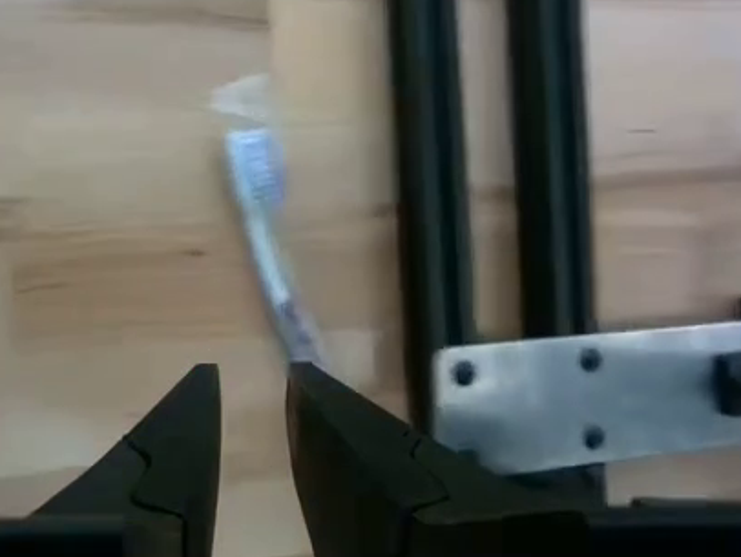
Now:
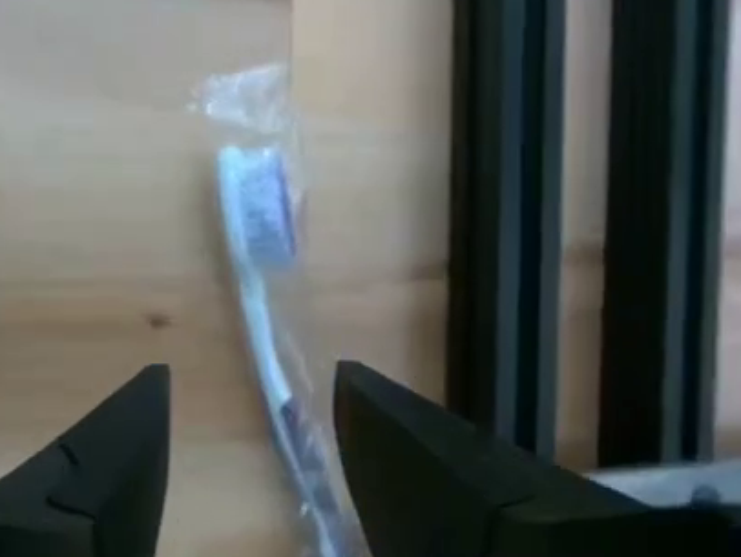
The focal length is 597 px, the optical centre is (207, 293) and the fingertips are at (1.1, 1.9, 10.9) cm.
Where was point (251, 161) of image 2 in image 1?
[249, 140]
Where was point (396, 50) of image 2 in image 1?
[345, 60]
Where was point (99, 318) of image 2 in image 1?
[156, 252]
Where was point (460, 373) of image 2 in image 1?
[409, 279]
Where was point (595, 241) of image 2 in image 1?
[503, 184]
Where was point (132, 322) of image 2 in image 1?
[176, 254]
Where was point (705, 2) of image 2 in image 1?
[562, 10]
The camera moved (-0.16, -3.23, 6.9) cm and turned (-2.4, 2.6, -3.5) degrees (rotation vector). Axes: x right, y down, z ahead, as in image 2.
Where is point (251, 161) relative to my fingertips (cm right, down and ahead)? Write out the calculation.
In image 1: (249, 140)
Lens distortion: small
Corrected for the turn = (249, 140) rotated by (2.4, -2.6, 3.5) degrees = (232, 116)
Parallax in y = 116 − 161 = -45 px
Pixels from centre = 116 − 293 = -177 px
Depth = (focal length × move down − pixels from centre × move ahead) ÷ parallax = (597 × (-3.23) − (-177) × 6.9) ÷ (-45) = (-1928.31 − (-1221.3)) ÷ (-45) = -707.01 ÷ (-45) = 15.7 cm
Right of the camera = (x − centre x) × depth ÷ focal length = (251 − 207) × 15.7 ÷ 597 = 1.2 cm
Down from the camera = (y − centre y) × depth ÷ focal length = (161 − 293) × 15.7 ÷ 597 = -3.5 cm
Offset = (right, down, depth) − fingertips = (1.2, -3.5, 15.7) − (1.1, 1.9, 10.9) = (0.1, -5.4, 4.8) cm
Between the fingers? no
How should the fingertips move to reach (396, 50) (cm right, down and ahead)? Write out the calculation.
In image 1: (345, 60)
Lens distortion: small
Corrected for the turn = (345, 60) rotated by (2.4, -2.6, 3.5) degrees = (334, 41)
Parallax in x = 334 − 396 = -62 px
Pixels from centre = 334 − 207 = 127 px
Depth = (focal length × move right − pixels from centre × move ahead) ÷ parallax = (597 × (-0.16) − 127 × 6.9) ÷ (-62) = (-95.52 − 876.3) ÷ (-62) = -971.82 ÷ (-62) = 15.7 cm
Right of the camera = (x − centre x) × depth ÷ focal length = (396 − 207) × 15.7 ÷ 597 = 5.0 cm
Down from the camera = (y − centre y) × depth ÷ focal length = (50 − 293) × 15.7 ÷ 597 = -6.4 cm
Offset = (right, down, depth) − fingertips = (5.0, -6.4, 15.7) − (1.1, 1.9, 10.9) = (3.9, -8.3, 4.8) cm
Between the fingers? no
